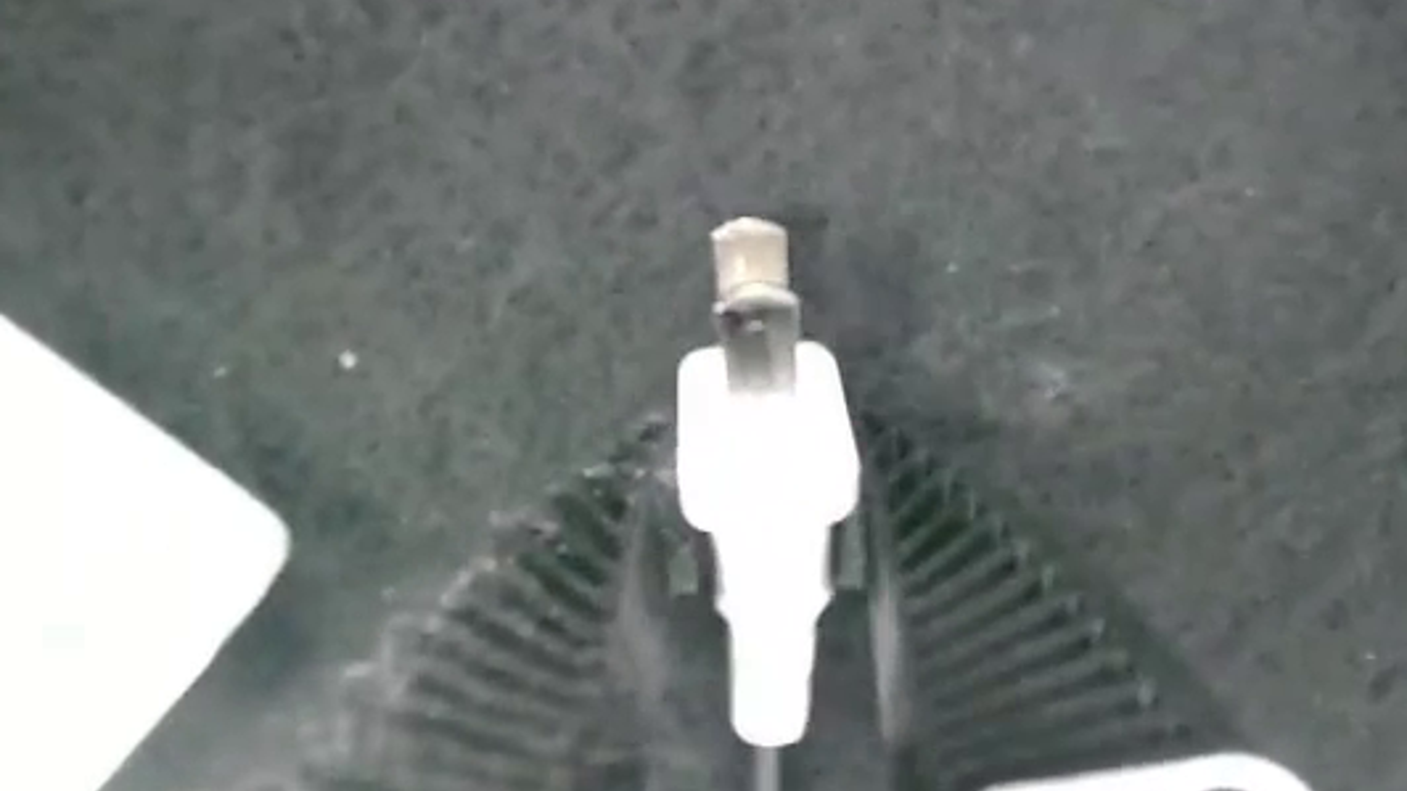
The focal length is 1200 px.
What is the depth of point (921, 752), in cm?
8.3
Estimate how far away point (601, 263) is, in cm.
11.4
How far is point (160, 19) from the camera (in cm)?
10.4
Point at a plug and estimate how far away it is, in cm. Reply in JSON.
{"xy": [763, 461], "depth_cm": 10.8}
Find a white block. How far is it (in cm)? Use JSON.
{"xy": [107, 601], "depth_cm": 11.7}
